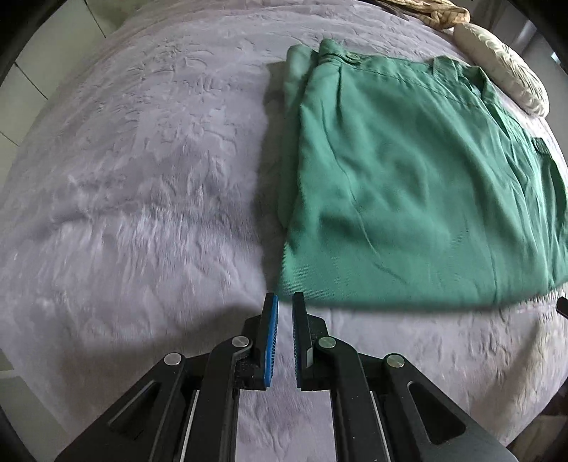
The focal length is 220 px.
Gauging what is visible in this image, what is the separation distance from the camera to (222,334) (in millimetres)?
134

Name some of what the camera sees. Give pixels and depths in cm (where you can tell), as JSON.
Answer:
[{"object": "crumpled tan cloth", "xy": [436, 12]}, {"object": "lilac bedspread", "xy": [141, 177], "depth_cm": 16.0}, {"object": "cream pillow", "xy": [503, 82]}, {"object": "green garment", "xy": [408, 177], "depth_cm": 15.8}]

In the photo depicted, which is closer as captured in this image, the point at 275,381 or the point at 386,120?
the point at 275,381

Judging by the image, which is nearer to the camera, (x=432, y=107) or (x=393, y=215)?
(x=393, y=215)

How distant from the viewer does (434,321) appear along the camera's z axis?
0.14 m

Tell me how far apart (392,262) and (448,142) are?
0.16 meters

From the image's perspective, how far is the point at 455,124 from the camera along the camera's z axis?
169mm

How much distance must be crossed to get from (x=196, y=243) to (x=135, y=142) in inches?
5.16

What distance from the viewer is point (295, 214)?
14.7 centimetres

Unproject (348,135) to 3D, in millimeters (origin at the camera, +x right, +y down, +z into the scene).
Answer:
(53, -88, 163)

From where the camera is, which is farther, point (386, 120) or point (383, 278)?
point (386, 120)

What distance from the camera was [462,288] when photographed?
13.5cm

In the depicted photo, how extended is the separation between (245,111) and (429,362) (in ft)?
0.89

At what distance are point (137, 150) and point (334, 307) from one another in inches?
8.72

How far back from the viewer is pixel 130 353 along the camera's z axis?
0.410 feet

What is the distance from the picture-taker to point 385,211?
0.15m

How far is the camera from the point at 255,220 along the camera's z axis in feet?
0.52

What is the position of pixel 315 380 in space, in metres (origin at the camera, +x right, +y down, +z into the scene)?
(0.010, 0.048, 0.064)
